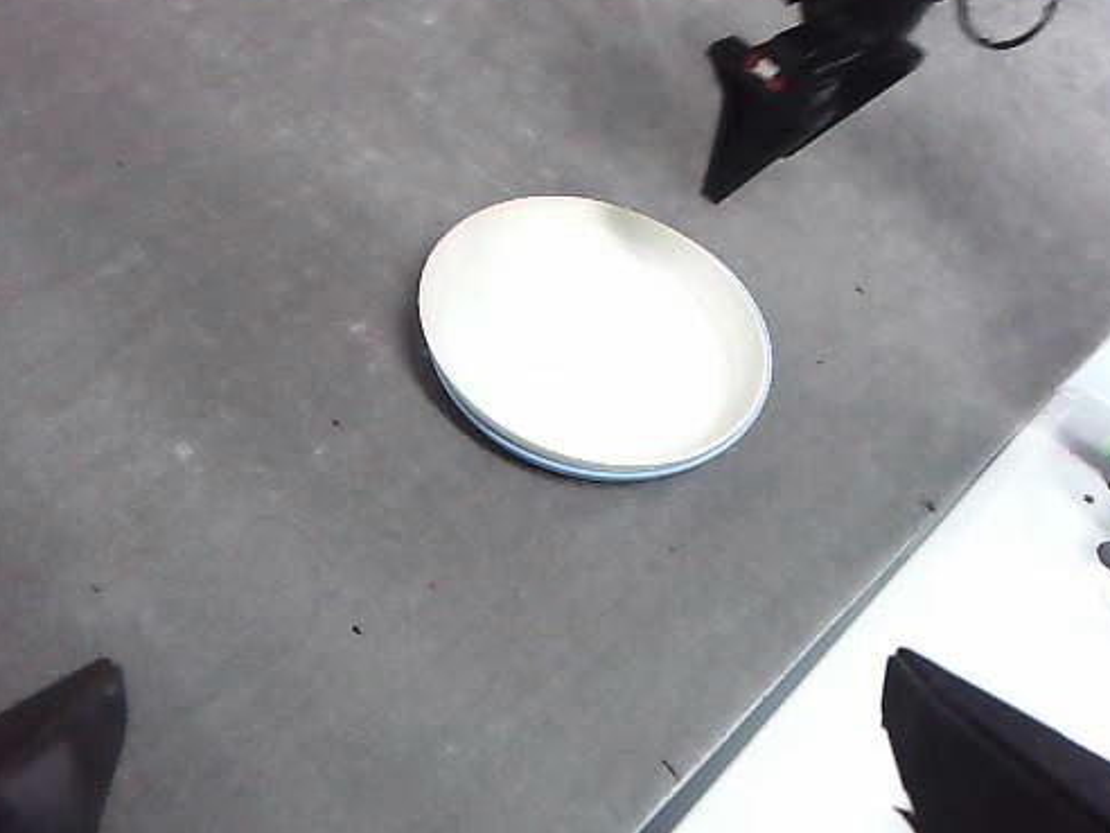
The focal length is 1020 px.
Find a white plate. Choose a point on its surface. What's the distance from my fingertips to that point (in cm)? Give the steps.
Where the fingertips would meet: pixel (516, 683), depth ≈ 12.3 cm
White plate: pixel (589, 332), depth ≈ 60.4 cm
Ahead = object depth - fingertip depth = 60.4 - 12.3 = 48.1 cm
Right of the fingertips ≈ 4.7 cm
Down from the fingertips ≈ -9.1 cm
Total distance = √(ahead² + right² + down²) = √(48.1² + 4.7² + (-9.1)²) = 49.2 cm
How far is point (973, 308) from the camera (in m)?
0.665
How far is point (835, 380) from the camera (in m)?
0.618
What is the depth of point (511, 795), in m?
0.454
